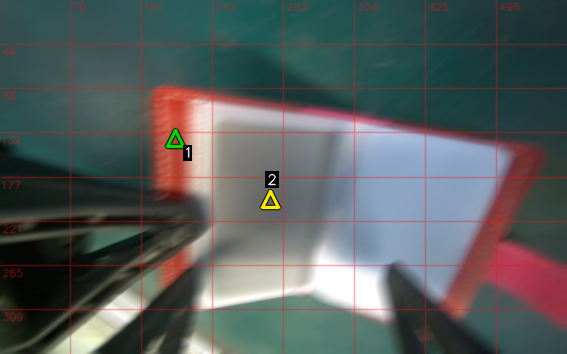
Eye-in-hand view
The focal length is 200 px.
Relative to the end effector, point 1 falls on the left.
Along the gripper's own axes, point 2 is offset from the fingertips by 0.2 in to the left, 1.4 in up and 0.5 in forward.
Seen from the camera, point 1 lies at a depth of 3.1 in.
